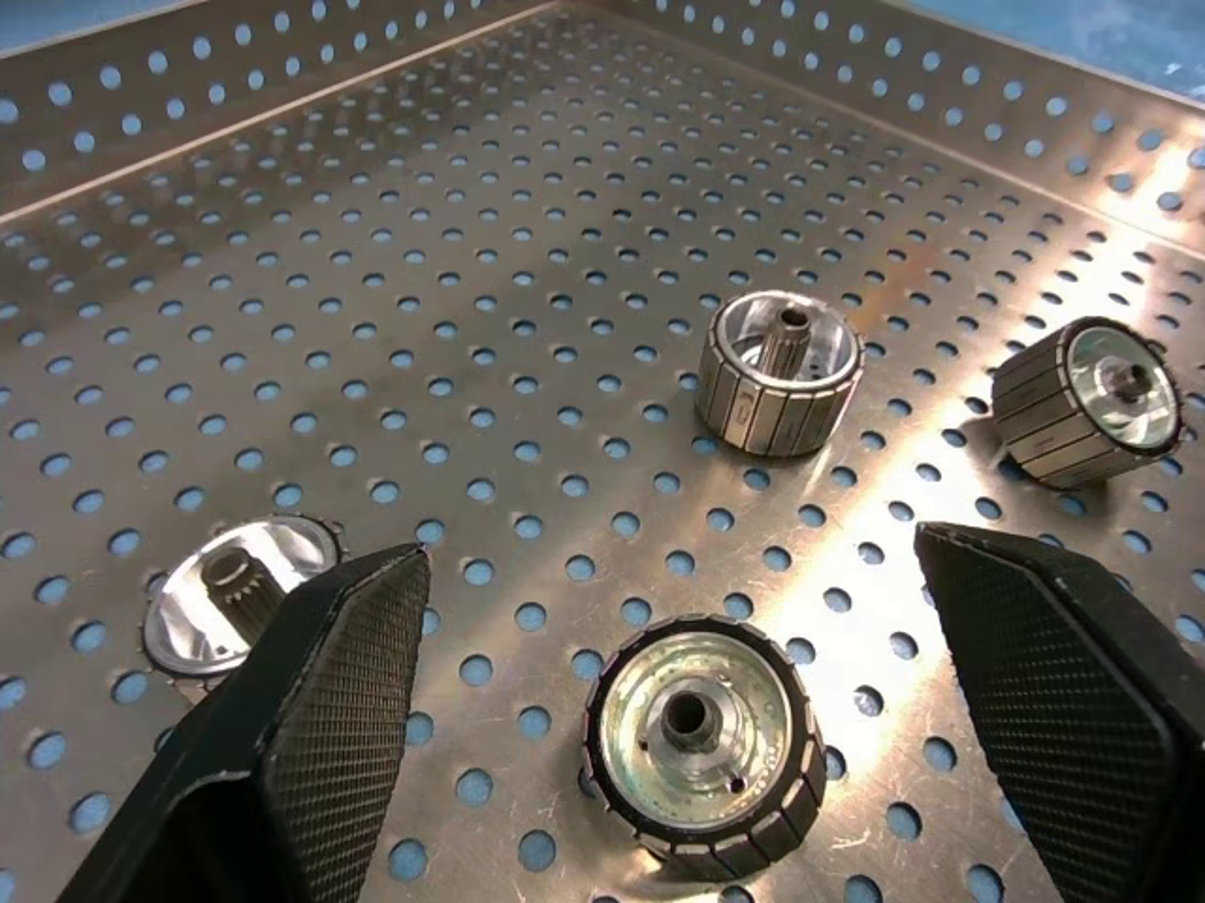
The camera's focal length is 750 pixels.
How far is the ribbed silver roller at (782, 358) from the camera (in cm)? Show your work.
Actual size: about 4.5 cm
Opposite edges: (751, 452), (803, 296)
Size in the image = sqrt((803 - 751)^2 + (452 - 296)^2) = 164 px
Distance from the camera = focal length * actual size / size in the image = 750 * 4.5 / 164 = 20.6 cm
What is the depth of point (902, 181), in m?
0.289
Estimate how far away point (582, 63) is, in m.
0.334
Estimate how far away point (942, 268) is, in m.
0.257
